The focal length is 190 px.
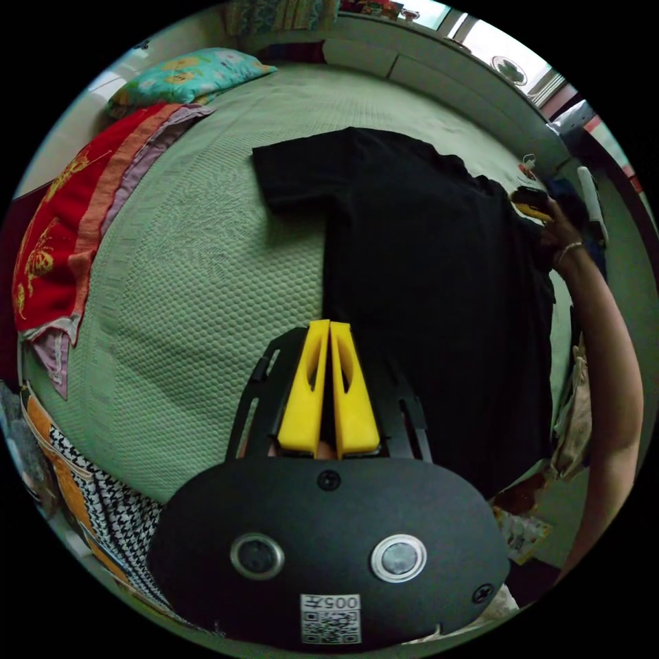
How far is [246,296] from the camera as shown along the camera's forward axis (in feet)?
0.72

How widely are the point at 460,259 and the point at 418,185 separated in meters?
0.16

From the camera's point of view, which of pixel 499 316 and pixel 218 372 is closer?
pixel 218 372

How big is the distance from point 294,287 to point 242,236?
109 mm

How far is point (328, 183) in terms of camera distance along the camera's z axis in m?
0.25

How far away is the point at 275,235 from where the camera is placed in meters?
0.24

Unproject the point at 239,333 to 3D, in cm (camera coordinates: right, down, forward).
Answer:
(-11.2, -0.2, 21.8)

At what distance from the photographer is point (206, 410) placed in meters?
0.21

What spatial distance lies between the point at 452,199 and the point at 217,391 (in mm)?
528

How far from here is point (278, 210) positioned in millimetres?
238

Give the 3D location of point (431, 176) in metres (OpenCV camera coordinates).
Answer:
(0.209, -0.334, 0.291)

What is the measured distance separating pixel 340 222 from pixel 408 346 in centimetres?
19.6

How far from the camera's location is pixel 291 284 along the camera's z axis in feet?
0.76

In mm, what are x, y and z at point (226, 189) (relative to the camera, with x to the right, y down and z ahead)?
(-178, -244, 240)

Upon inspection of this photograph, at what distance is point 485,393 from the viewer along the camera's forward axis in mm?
270

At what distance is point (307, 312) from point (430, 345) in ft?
0.58

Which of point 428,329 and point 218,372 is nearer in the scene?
point 218,372

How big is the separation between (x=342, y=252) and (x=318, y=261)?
3.5cm

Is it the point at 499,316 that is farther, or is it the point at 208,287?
the point at 499,316

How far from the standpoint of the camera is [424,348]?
0.25m

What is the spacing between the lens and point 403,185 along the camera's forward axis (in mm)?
272
